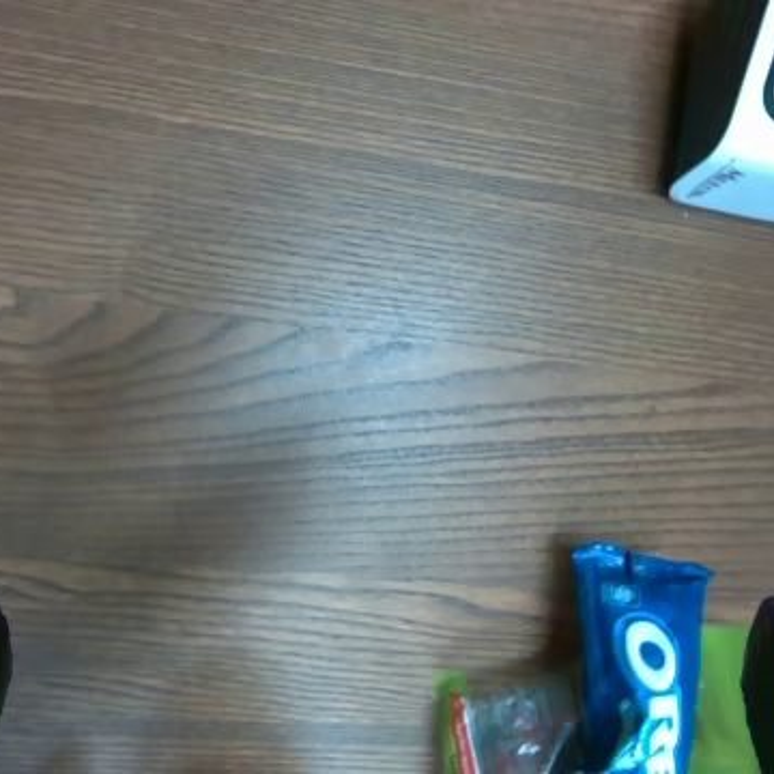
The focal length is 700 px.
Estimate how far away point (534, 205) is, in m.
0.366
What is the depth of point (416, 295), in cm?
35.3
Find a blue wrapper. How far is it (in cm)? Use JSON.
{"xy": [643, 592], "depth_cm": 33.4}
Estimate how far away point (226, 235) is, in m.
0.336
